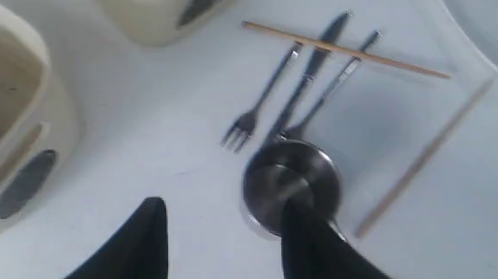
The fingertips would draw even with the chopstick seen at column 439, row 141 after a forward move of 308 mm.
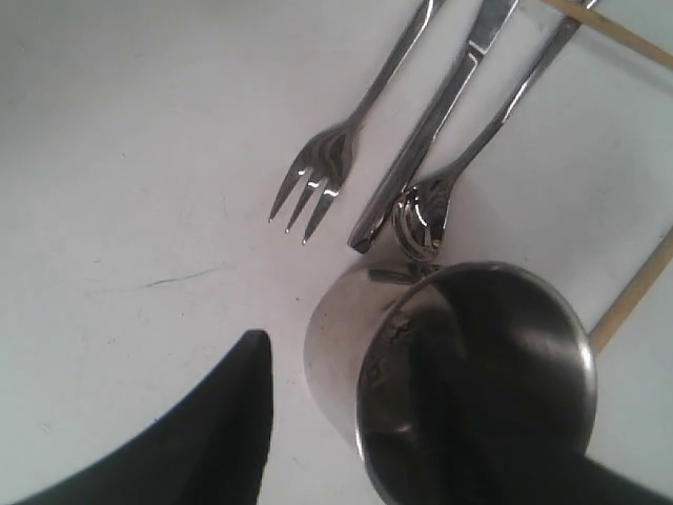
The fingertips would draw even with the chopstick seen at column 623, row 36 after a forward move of 189 mm.
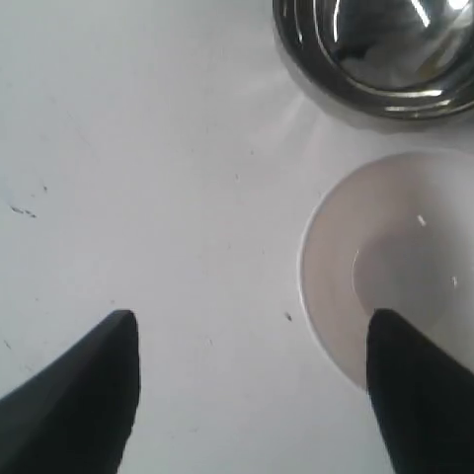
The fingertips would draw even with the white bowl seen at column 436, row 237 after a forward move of 134 mm.
